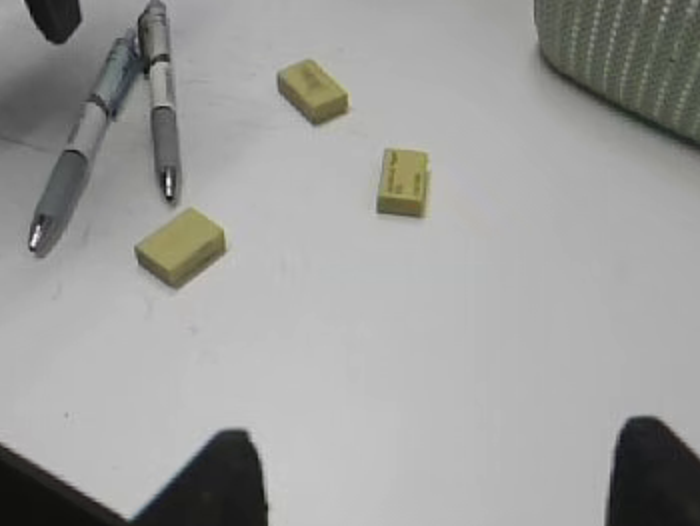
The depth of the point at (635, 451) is 10.7cm.
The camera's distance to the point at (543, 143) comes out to 49.1cm.
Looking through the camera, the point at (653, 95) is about 48.3cm away.
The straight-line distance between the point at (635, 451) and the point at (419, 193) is 34.8cm.
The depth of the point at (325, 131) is 49.0cm.
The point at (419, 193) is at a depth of 45.0cm.
